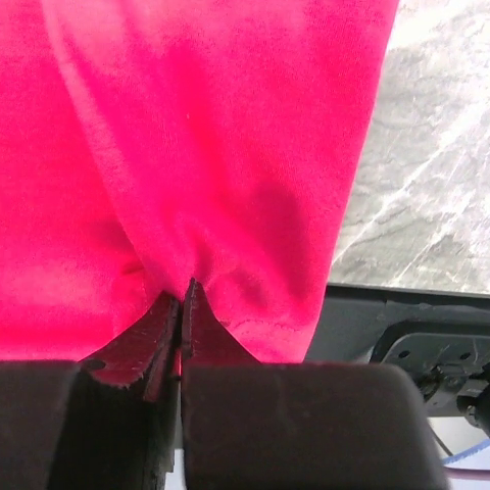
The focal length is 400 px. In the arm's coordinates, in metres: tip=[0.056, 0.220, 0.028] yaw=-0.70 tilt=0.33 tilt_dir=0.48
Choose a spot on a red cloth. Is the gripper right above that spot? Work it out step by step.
Red cloth: at (74, 157)
Going straight down, the gripper lands at: (181, 275)
Gap right in the picture ~ -0.034 m
Gap up in the picture ~ 0.048 m
Picture right, in the arm's axes = (cos(yaw), sin(yaw)) = (cos(-0.70), sin(-0.70)) = (0.765, -0.644)
Picture up, in the arm's axes = (-sin(yaw), cos(yaw)) = (0.644, 0.765)
Move = gap right * picture right + gap up * picture up = -0.034 * (0.765, -0.644) + 0.048 * (0.644, 0.765) = (0.005, 0.059) m
New position = tip + move = (0.056, 0.220) + (0.005, 0.059) = (0.061, 0.279) m
Length of the move = sqrt(0.005**2 + 0.059**2) = 0.059 m
Lined up (within 0.02 m)? 0.059 >= 0.02, so no
